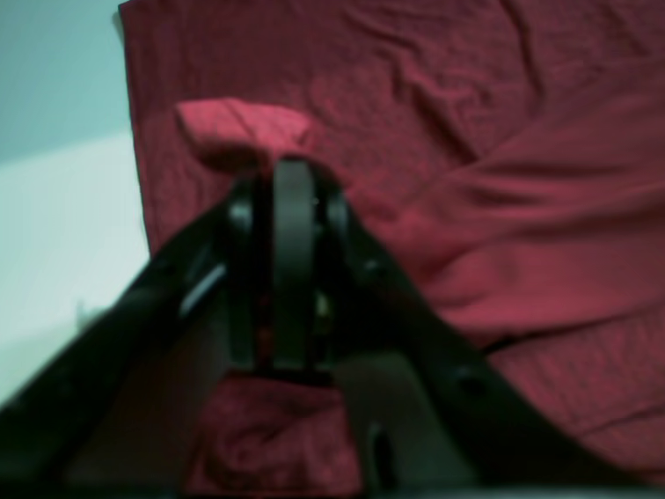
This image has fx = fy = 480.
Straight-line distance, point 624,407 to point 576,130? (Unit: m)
The distance is about 0.13 m.
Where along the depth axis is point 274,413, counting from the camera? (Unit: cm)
23 cm, roughly.
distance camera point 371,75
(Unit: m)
Somewhere near 0.28 m.
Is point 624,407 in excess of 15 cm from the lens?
yes
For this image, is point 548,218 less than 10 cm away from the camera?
no
